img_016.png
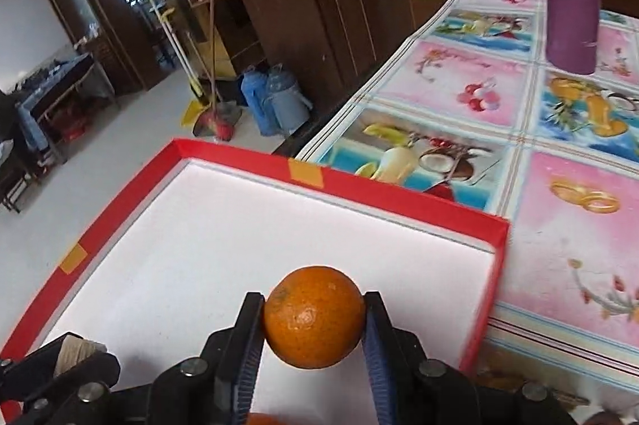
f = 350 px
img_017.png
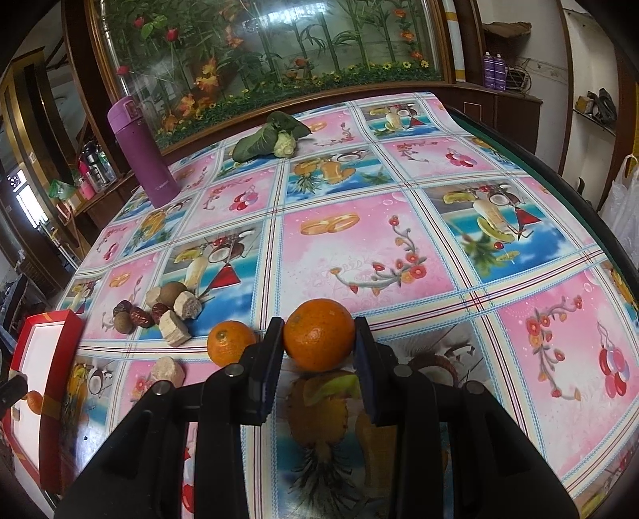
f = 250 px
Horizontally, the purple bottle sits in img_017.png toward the left.
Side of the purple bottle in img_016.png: right.
